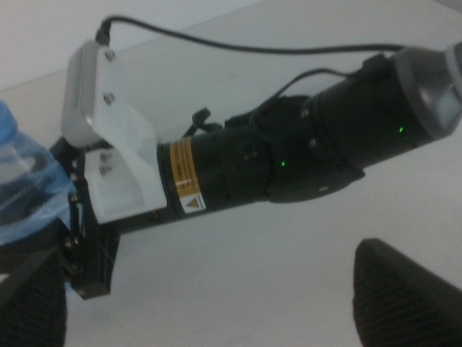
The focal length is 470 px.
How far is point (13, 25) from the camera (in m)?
0.557
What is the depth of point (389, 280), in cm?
9.9
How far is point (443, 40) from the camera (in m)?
0.658
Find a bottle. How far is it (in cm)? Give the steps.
Position in the image: (22, 185)
Endpoints: (0, 101), (34, 231)
Size in the image = √((34 − 0)² + (231 − 101)²) = 134 px
Real size ≈ 8.5 cm
Distance from the camera = focal length × real size ÷ size in the image = 470 × 8.5 ÷ 134 = 29.8 cm
